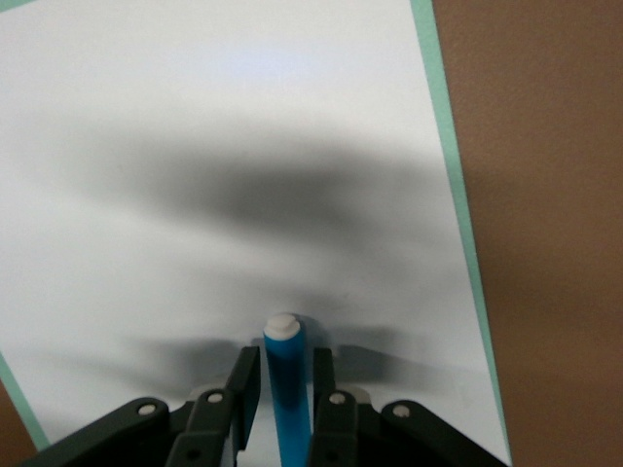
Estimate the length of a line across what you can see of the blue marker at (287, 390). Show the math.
Physical span ≈ 1.5 cm
Edge pixels: (272, 391), (307, 389)
Span in the image = √((307 - 272)² + (391 - 389)²) = 35 px
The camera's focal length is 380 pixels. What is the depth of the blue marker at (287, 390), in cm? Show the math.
Depth = focal length · physical span / span in the image = 380 · 1.5 / 35 = 16.3 cm
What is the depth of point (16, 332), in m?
0.168
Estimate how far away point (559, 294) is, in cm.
16.3
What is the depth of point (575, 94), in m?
0.144
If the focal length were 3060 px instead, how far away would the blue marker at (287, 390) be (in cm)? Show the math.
Depth = focal length · physical span / span in the image = 3060 · 1.5 / 35 = 131.1 cm
